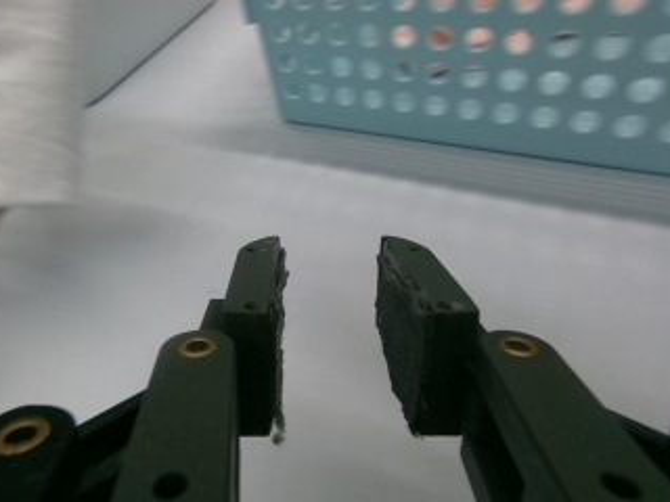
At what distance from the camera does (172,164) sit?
24.2cm

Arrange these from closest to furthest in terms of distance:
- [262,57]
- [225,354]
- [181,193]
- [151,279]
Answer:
[225,354] → [151,279] → [181,193] → [262,57]

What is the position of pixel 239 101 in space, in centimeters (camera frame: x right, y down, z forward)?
(-6.0, -9.4, 28.0)

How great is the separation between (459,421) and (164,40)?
376 millimetres

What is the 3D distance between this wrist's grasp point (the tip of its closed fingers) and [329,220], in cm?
8.9

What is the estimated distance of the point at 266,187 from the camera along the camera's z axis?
0.219 m

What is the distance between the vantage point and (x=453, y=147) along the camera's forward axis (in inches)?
8.88

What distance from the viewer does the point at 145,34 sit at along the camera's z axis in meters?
0.332

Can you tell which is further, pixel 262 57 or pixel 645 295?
pixel 262 57

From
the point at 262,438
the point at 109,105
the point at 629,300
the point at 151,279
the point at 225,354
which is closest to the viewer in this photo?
the point at 225,354

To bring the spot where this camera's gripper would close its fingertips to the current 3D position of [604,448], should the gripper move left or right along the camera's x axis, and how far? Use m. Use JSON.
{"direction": "right", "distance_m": 0.032}

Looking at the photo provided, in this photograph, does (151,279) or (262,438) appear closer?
(262,438)

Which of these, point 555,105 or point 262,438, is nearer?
point 262,438

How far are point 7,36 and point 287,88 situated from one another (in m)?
0.127

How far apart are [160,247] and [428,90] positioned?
13.9cm

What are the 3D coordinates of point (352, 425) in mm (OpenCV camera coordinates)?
(5, 53, 138)

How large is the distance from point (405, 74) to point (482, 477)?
175 millimetres

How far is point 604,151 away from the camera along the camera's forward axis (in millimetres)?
197

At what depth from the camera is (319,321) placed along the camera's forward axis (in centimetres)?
16.4

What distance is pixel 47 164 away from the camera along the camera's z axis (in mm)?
156

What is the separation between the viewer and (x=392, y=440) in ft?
0.440

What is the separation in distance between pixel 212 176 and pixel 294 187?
0.151 ft

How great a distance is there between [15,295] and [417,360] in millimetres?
187

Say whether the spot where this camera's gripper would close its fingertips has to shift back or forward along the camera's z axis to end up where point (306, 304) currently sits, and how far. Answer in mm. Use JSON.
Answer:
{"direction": "forward", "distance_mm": 57}

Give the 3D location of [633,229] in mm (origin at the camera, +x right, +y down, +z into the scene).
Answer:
(111, -8, 180)

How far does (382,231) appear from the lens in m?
0.192

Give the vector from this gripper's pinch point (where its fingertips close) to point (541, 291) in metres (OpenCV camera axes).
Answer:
(0.073, 0.008, 0.052)
